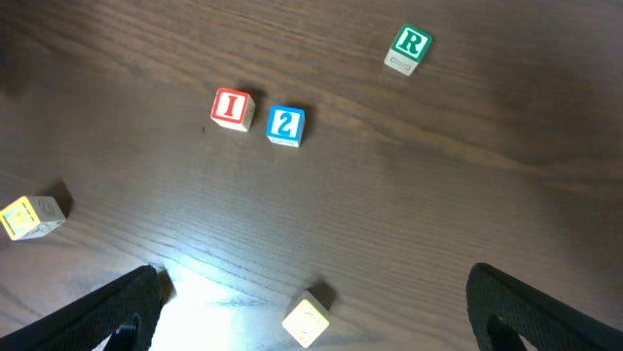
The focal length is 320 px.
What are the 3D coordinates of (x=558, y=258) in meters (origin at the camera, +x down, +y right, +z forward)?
(0.080, 0.236, 0.295)

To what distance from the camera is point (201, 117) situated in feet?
1.04

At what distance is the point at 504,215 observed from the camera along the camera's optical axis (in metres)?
0.30

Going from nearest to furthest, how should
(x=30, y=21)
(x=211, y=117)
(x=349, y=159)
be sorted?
(x=211, y=117), (x=349, y=159), (x=30, y=21)

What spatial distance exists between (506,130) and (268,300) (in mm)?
285

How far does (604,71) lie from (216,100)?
0.38 m

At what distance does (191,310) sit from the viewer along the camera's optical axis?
0.983 ft

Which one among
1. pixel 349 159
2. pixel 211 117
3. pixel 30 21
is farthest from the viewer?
pixel 30 21

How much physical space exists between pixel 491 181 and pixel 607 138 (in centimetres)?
12.2

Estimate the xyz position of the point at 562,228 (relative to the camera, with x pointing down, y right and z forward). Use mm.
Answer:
(52, 242, 298)

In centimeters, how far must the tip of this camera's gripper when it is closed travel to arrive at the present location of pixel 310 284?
21.6

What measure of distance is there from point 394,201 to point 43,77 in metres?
0.38

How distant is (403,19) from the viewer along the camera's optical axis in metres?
0.32

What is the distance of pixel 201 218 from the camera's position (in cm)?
30.8

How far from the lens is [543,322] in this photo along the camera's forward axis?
2.57 inches

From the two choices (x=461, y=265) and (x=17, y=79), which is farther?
(x=17, y=79)

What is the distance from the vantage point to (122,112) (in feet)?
1.05

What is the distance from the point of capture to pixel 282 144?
0.31 m

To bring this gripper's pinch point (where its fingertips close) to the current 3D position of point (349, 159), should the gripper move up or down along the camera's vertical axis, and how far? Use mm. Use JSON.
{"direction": "up", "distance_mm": 49}

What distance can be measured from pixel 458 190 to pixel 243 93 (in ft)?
0.73

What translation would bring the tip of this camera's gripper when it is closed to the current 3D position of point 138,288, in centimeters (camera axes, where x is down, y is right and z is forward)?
(-0.4, -4.6, -1.0)

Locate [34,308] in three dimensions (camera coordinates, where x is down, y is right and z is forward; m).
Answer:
(0.131, -0.266, 0.304)

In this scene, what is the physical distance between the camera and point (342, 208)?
0.31m

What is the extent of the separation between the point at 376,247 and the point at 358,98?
14.6cm

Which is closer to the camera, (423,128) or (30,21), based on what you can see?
(423,128)

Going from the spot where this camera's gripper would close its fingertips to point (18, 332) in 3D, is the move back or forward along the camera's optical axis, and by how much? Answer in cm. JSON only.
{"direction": "back", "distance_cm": 3.6}
